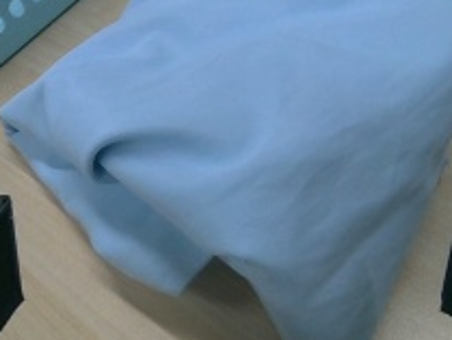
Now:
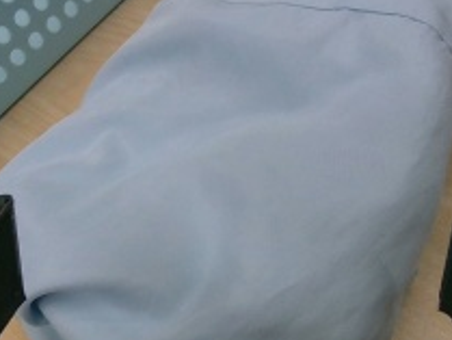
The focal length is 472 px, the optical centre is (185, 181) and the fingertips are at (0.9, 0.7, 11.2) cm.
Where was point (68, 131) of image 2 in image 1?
[111, 35]
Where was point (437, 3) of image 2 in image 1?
out of view
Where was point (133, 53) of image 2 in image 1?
out of view
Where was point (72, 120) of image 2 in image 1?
[112, 29]
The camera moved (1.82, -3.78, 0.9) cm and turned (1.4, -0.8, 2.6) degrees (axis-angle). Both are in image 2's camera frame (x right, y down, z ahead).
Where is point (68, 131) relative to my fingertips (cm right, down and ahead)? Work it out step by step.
In image 1: (111, 35)
Lens distortion: small
Without the rotation = (111, 35) rotated by (-1.4, 0.8, -2.6) degrees = (112, 51)
Disparity in y = 51 − 131 = -80 px
Pixels from centre = 51 − 181 = -130 px
Depth = (focal length × move down − pixels from centre × move ahead) / disparity = (472 × (-3.78) − (-130) × 0.9) / (-80) = (-1784.16 − (-117)) / (-80) = -1667.16 / (-80) = 20.8 cm
Right of the camera = (x − centre x) × depth / focal length = (68 − 185) × 20.8 / 472 = -5.2 cm
Down from the camera = (y − centre y) × depth / focal length = (131 − 181) × 20.8 / 472 = -2.2 cm
Offset = (right, down, depth) − fingertips = (-5.2, -2.2, 20.8) − (0.9, 0.7, 11.2) = (-6.1, -2.9, 9.6) cm
Would the fingertips close on that exact spot? no
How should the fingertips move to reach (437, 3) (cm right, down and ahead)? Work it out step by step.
In image 1: out of view, so can't triangulate
Depth ≈ 16.2 cm
Right of the camera ≈ 8.8 cm
Down from the camera ≈ -6.2 cm
Offset = (right, down, depth) − fingertips = (8.8, -6.2, 16.2) − (0.9, 0.7, 11.2) = (7.9, -6.9, 5.0) cm
Would the fingertips close on that exact spot? no
